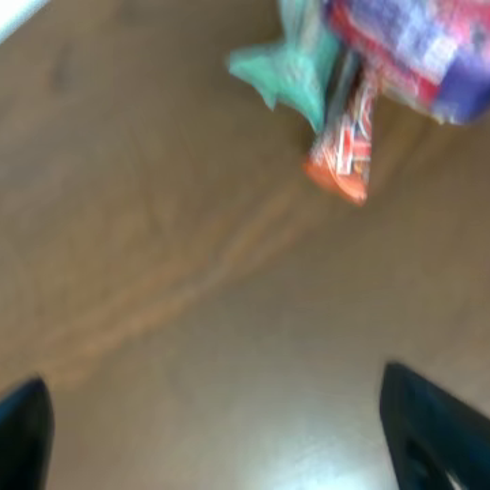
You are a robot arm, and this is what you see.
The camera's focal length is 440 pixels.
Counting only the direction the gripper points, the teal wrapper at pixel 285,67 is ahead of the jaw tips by 27.8 centimeters.
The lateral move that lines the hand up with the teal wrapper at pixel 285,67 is 5.8 centimeters right.
